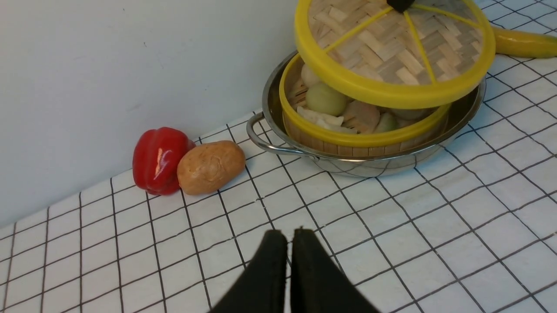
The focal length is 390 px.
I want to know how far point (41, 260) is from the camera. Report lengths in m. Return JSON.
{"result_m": 0.505}
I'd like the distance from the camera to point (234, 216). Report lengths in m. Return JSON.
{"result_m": 0.488}
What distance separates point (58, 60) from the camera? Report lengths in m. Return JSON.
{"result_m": 0.466}
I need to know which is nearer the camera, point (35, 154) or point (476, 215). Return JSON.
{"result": "point (476, 215)"}
